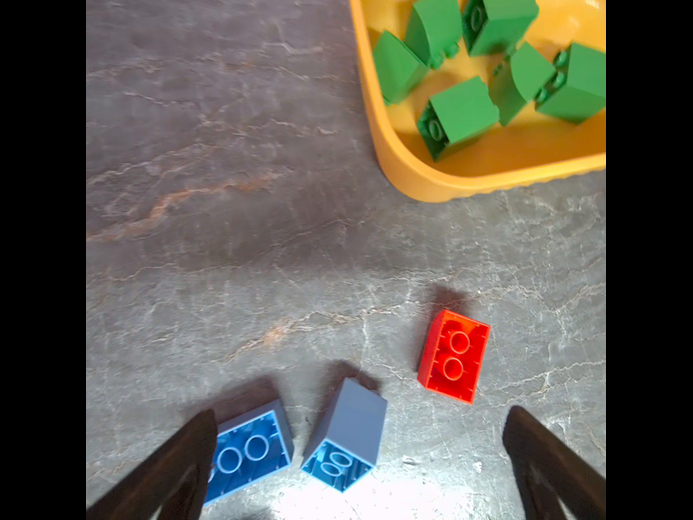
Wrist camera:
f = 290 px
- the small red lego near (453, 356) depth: 0.189 m
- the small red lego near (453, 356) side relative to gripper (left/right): right
